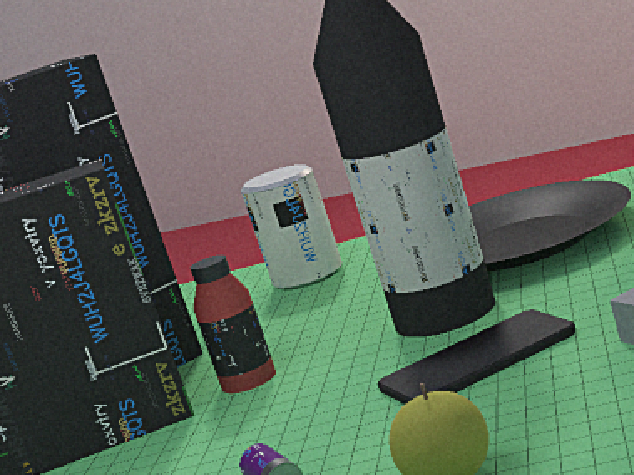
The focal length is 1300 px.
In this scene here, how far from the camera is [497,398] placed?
88.6cm

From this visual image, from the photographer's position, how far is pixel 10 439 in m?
1.016

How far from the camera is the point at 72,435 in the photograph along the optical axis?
1.025 metres

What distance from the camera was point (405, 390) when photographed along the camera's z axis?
931 mm

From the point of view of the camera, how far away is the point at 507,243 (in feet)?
3.975

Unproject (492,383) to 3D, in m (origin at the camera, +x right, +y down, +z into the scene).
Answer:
(0.125, 0.104, 0.914)

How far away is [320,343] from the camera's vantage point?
111.6cm

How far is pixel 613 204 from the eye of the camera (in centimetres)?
118.4

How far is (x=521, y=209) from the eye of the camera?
1284mm

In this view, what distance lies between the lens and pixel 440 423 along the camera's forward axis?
2.485 ft

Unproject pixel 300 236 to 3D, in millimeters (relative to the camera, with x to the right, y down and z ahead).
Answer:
(-16, -1, 1280)
